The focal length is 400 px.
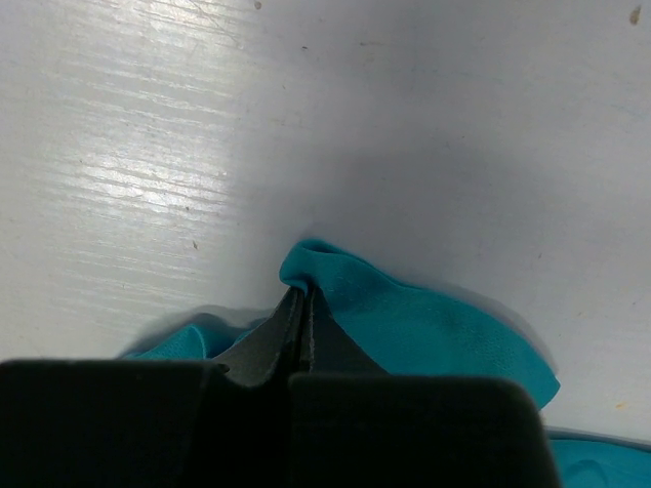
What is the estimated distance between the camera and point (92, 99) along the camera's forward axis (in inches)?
4.52

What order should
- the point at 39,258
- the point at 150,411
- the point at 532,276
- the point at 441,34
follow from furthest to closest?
the point at 532,276 > the point at 39,258 > the point at 441,34 > the point at 150,411

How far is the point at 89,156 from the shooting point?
0.401ft

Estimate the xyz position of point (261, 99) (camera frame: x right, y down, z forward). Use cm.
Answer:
(-1.9, -4.3, 11.9)

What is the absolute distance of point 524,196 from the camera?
14.2 cm

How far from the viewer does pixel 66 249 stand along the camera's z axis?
0.136m

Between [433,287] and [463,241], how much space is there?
2.2 centimetres

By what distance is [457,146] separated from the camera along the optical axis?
131 millimetres

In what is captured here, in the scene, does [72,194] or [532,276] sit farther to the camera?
[532,276]

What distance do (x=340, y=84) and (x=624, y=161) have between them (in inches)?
4.06

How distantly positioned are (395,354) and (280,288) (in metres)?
0.055

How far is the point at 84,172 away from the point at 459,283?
0.451 ft

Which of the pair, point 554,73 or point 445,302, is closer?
point 554,73

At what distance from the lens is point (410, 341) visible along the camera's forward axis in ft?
0.534

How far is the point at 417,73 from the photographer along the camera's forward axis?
4.70 inches

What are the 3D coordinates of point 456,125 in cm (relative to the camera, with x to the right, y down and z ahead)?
(4.2, -3.8, 12.8)

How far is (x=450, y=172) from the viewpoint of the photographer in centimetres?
13.5

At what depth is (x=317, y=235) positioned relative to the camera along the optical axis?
142 millimetres

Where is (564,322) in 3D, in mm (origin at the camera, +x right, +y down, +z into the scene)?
(103, 34, 172)

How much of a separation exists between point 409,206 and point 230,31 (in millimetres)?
78

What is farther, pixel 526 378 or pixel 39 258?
pixel 526 378

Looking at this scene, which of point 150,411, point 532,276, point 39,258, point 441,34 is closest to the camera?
point 150,411
